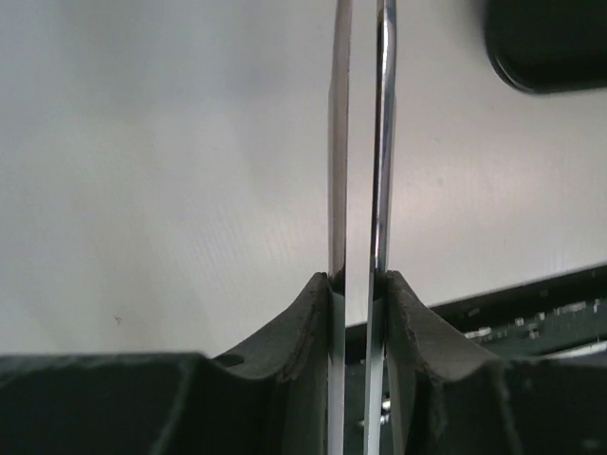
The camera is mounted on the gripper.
Prompt: how much distance between gripper fingers and the black tray at (x=571, y=45)
Response: approximately 7.6 in

